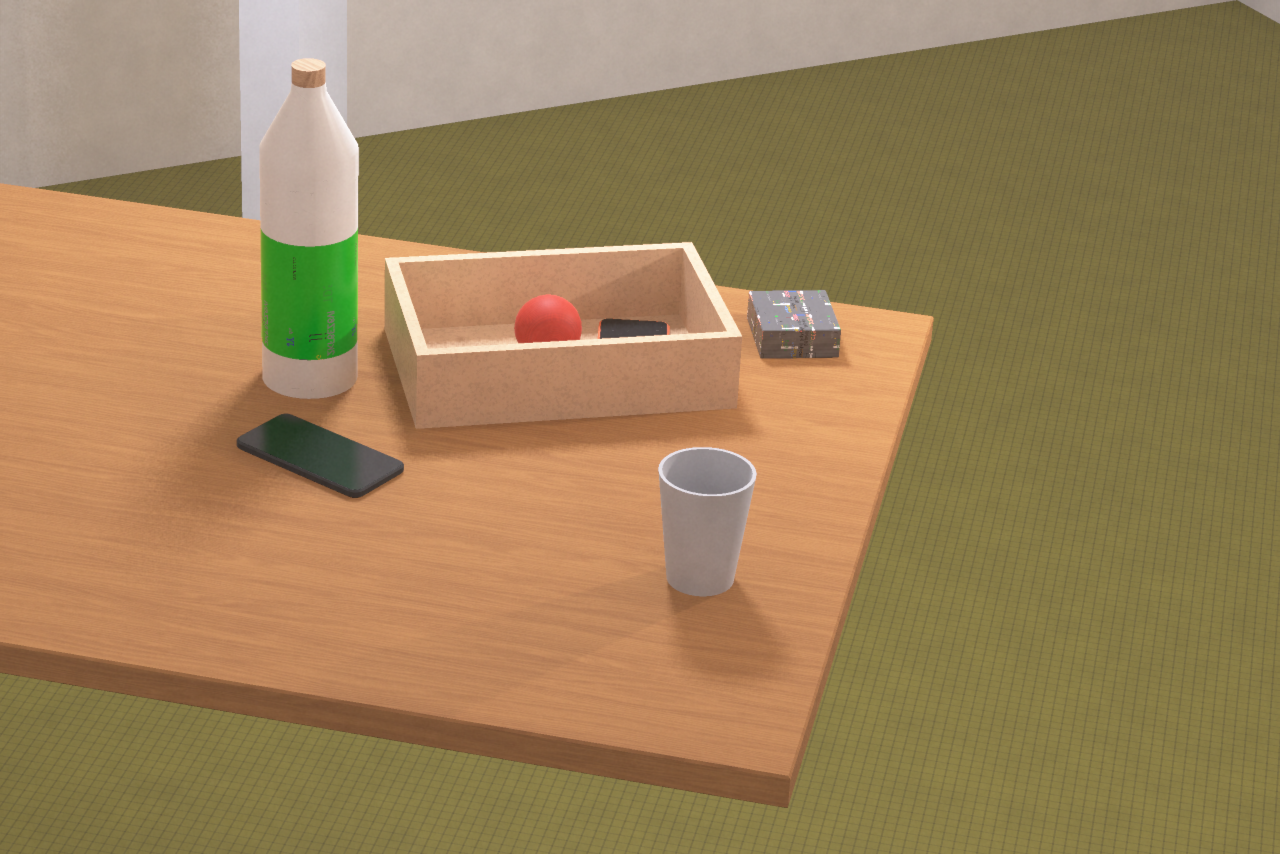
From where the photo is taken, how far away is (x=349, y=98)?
5.34 meters

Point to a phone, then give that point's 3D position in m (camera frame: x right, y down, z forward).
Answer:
(320, 455), at (-0.282, 0.025, 2.654)

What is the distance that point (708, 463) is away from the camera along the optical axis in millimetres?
2508

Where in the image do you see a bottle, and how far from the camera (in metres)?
[309, 242], 2.684 metres

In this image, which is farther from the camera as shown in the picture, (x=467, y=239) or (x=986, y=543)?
(x=467, y=239)

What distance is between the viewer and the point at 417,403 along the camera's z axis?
2709 mm

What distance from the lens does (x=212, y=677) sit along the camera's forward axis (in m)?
2.36

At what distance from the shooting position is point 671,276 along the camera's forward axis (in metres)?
2.92

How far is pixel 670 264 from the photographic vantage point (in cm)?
291.2

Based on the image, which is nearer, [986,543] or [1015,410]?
[986,543]

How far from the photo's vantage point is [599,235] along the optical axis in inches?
200.03

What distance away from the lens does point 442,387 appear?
2706 mm

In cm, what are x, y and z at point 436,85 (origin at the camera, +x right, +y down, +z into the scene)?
(-36.7, -61.5, 541.6)

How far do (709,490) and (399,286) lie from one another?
0.44 m

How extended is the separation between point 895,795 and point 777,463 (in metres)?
1.12

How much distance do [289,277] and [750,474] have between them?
495mm

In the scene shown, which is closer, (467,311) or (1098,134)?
(467,311)

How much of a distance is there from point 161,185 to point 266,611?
2.83m

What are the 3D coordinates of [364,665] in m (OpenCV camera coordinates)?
(-0.218, 0.189, 2.382)
